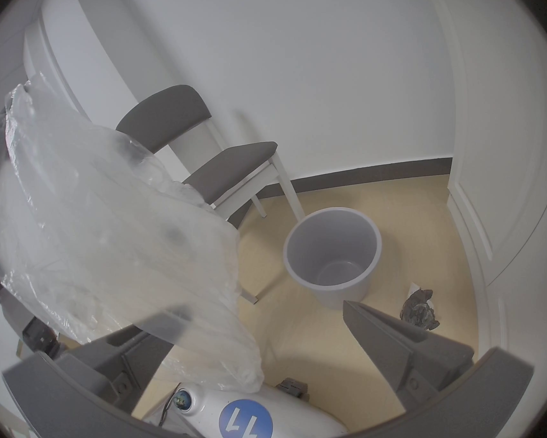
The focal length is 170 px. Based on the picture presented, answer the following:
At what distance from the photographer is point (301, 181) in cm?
91.8

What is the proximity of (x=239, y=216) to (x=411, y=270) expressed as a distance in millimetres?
902

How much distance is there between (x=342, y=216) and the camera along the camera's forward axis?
0.430 metres

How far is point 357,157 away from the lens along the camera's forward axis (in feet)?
2.350

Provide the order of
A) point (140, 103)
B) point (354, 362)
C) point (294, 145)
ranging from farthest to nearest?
point (294, 145)
point (140, 103)
point (354, 362)

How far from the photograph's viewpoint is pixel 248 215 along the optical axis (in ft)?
3.426

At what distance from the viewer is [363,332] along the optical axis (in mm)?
68

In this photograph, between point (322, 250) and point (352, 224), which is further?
point (322, 250)

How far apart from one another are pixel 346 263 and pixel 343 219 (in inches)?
7.64

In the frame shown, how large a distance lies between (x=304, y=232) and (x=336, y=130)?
0.509m

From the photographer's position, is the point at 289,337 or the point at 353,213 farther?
the point at 289,337

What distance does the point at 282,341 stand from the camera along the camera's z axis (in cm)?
45.3

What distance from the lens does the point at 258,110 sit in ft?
2.273

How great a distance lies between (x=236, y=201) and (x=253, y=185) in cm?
6.2

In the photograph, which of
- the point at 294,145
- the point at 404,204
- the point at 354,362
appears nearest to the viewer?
the point at 354,362

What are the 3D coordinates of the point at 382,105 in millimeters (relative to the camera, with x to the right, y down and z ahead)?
(440, -450, 511)

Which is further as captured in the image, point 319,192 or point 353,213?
point 319,192

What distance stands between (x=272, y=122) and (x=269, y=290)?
2.428 feet

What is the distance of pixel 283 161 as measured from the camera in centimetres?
86.4

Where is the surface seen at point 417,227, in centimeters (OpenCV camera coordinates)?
(54.1, 3.0, 50.6)

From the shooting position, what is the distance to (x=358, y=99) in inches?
20.96

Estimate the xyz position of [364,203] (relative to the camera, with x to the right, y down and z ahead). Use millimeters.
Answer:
(417, -70, 706)

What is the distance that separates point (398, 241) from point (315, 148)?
0.542m
